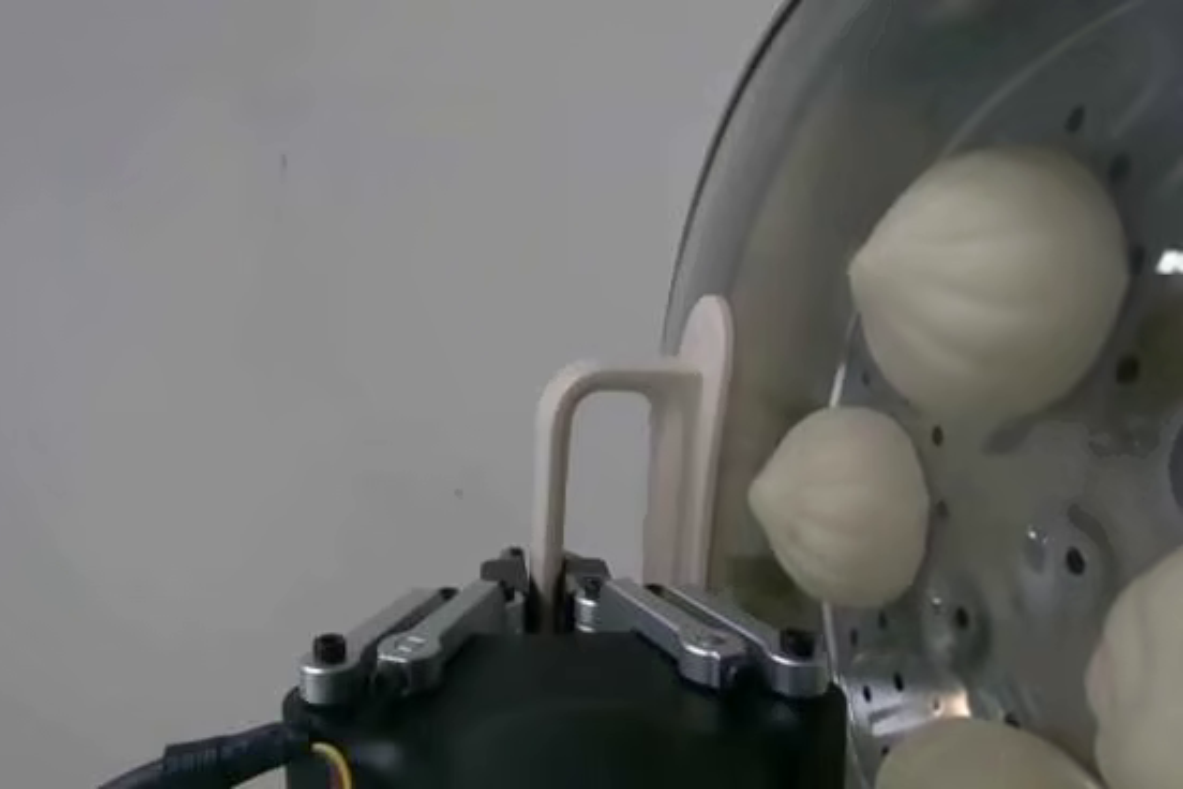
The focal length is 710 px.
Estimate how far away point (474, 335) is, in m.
0.507
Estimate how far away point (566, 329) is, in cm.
50.6
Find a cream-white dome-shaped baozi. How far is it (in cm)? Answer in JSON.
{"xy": [991, 262], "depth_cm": 18.4}
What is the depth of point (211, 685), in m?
0.548
